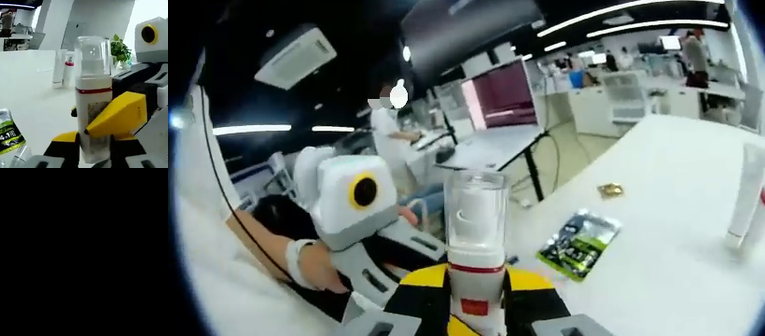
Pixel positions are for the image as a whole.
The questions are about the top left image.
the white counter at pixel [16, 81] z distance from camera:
1.6 ft
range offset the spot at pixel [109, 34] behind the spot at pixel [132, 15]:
1.7 ft
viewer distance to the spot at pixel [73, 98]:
1.6 ft
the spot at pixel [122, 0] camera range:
7.3 ft
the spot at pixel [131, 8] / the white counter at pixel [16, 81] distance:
9.8 ft
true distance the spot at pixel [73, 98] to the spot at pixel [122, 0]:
10.4 ft
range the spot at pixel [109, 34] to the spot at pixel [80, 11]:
5.0 ft
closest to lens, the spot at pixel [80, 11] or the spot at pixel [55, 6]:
The spot at pixel [55, 6]
